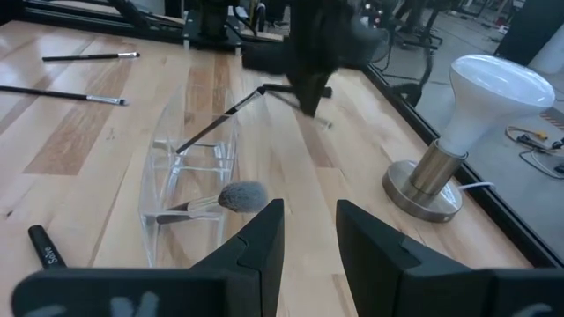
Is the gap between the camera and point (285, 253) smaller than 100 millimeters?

No.

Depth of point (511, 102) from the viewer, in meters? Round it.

The depth is 0.25 meters.

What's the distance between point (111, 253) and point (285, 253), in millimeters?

Roughly 148 millimeters.

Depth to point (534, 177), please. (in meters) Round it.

Maybe 2.23 meters.

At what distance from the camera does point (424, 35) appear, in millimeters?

Close to 4303 millimeters.

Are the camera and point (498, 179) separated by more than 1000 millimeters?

Yes.

